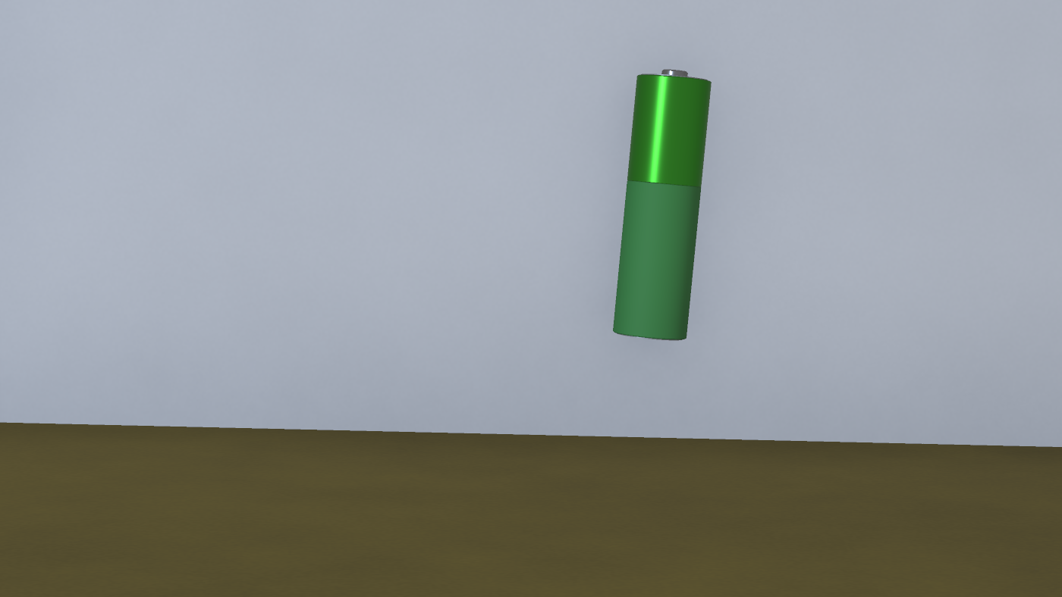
The physical length of the battery comes to roughly 5.1 cm.
Width-wise, the battery comes in at 1.4 cm.
